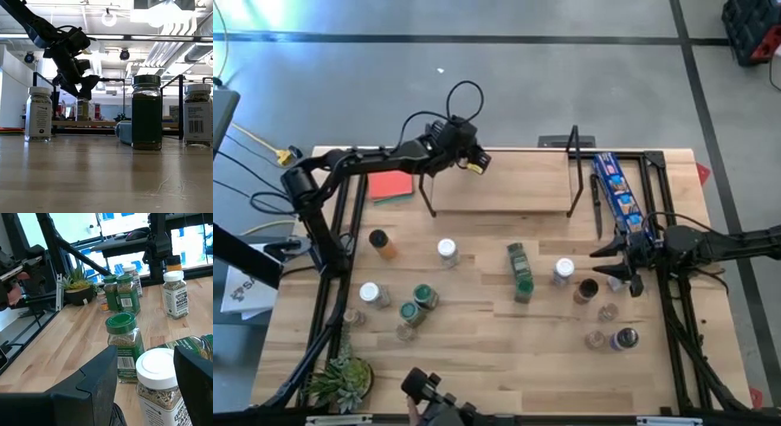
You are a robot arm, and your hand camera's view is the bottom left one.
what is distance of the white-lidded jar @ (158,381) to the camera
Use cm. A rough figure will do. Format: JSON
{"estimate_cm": 16}
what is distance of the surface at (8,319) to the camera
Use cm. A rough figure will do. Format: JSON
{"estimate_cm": 302}
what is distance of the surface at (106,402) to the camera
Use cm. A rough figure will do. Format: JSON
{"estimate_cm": 8}
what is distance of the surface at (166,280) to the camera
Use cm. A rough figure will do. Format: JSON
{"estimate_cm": 42}
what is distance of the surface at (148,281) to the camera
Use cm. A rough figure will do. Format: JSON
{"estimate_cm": 72}
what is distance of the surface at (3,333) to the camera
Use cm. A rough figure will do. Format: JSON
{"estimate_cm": 276}
